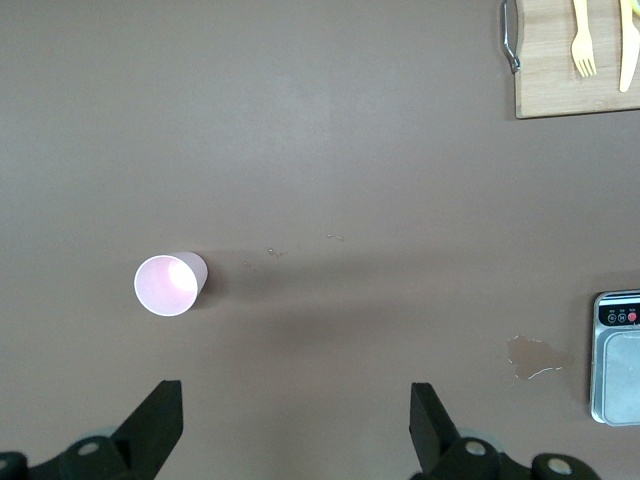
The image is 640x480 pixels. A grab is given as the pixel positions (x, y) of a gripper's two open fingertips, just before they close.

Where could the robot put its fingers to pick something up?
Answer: [[182, 271], [201, 255]]

